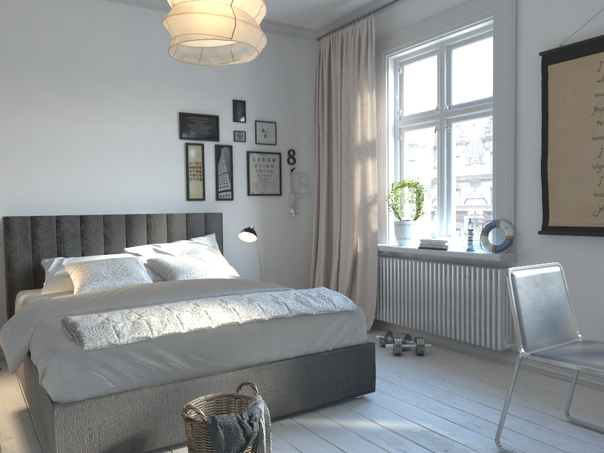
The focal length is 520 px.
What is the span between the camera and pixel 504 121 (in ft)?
11.5

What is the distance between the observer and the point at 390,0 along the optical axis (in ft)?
14.1

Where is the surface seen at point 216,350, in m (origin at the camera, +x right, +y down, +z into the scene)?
(-0.39, 0.52, 2.37)

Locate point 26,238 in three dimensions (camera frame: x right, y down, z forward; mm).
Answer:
(-1983, 18, 3768)

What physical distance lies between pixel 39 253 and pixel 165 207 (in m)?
1.07

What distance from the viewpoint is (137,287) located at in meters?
3.15

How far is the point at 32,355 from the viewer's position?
8.04ft

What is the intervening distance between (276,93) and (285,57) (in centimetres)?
37

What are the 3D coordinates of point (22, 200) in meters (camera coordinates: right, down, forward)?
(-2.08, -0.27, 3.89)

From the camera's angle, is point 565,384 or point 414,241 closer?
point 565,384

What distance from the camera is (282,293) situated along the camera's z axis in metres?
2.91

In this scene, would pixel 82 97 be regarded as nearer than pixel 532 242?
No

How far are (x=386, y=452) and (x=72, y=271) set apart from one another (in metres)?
2.32

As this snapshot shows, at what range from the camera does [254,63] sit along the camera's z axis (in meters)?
4.90

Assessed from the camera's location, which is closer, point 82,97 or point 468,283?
point 468,283

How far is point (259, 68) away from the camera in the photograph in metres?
4.93

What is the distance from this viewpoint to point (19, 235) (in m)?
3.74

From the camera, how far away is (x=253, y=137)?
16.2 ft

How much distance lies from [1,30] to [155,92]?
1.16 meters

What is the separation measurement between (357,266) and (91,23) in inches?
115

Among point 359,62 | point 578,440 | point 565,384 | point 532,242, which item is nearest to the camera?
point 578,440

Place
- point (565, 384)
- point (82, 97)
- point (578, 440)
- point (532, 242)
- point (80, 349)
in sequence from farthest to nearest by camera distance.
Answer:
point (82, 97), point (532, 242), point (565, 384), point (578, 440), point (80, 349)

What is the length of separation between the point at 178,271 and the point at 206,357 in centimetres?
145
